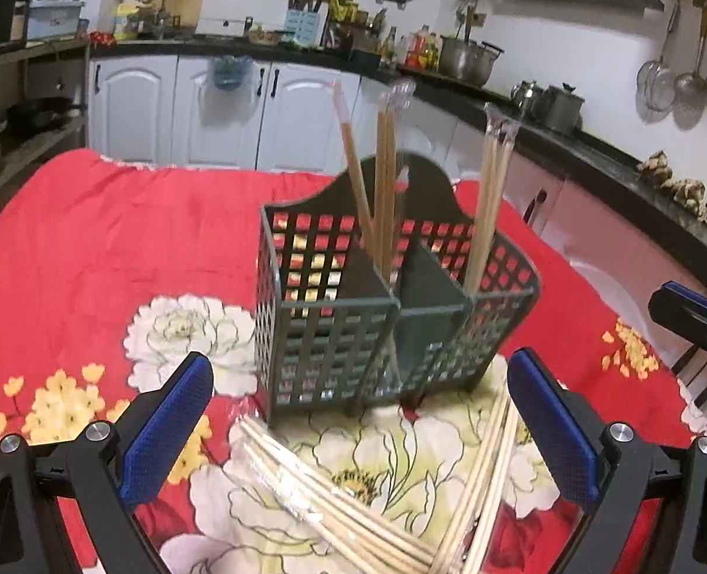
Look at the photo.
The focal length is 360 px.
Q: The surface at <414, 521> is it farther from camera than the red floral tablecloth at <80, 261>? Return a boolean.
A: false
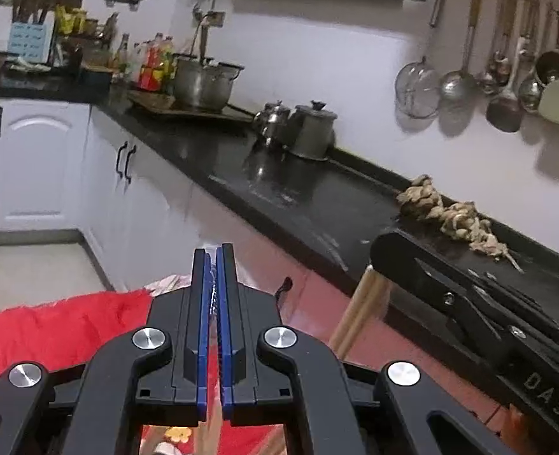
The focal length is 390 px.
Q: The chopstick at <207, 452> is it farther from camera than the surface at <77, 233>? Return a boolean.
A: false
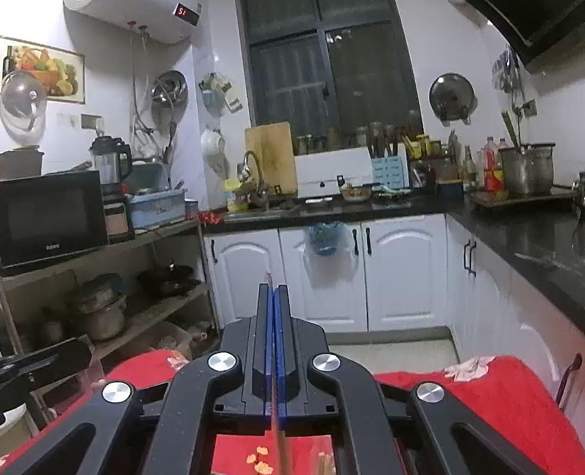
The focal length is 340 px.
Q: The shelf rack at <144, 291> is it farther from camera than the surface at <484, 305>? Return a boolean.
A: true
